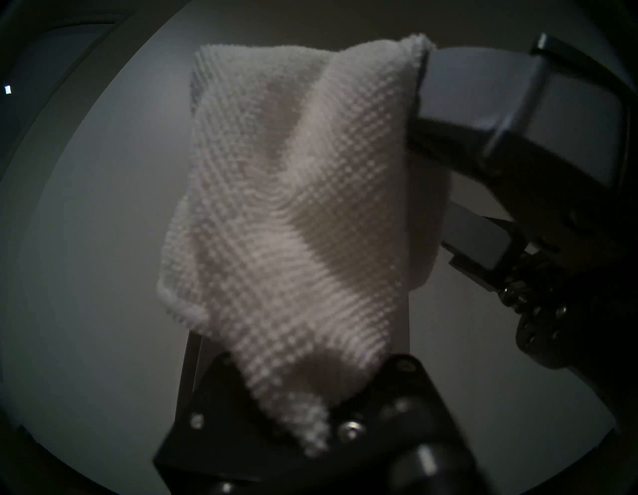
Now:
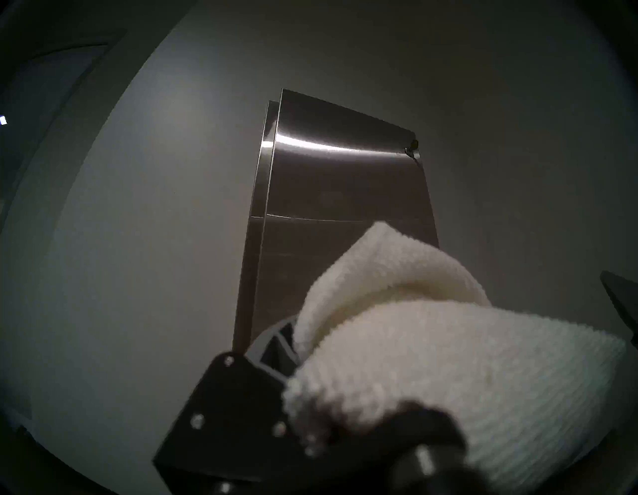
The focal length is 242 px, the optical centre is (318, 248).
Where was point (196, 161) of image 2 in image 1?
[175, 147]
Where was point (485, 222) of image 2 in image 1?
hidden
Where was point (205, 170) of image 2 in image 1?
[184, 157]
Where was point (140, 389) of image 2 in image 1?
[98, 362]
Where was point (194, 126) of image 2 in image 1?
[179, 113]
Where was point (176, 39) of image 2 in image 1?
[175, 25]
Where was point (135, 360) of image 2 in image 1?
[96, 334]
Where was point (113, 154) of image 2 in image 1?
[98, 134]
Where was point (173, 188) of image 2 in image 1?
[150, 172]
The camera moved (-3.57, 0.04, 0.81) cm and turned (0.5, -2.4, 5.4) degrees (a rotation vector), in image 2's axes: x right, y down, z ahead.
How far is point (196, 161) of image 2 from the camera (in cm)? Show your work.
In image 1: (175, 147)
Lens distortion: too large to triangulate
Depth ≈ 37.7 cm
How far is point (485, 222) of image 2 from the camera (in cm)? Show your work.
In image 1: hidden, so can't triangulate
Depth ≈ 59.1 cm
